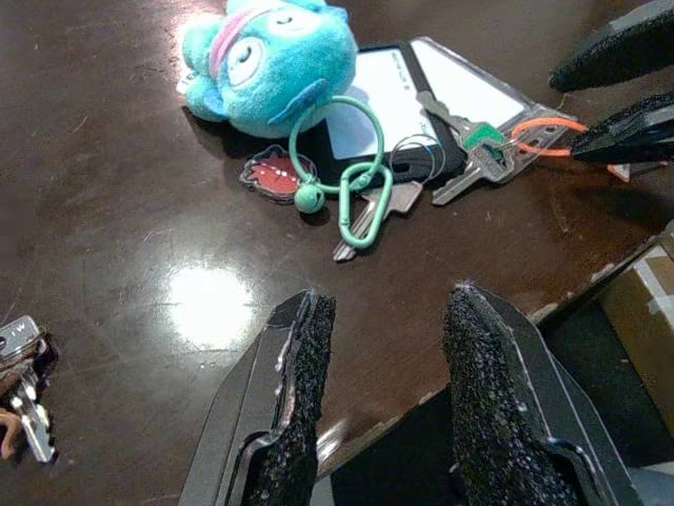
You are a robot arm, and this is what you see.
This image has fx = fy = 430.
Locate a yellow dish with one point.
This photo doesn't show any yellow dish.
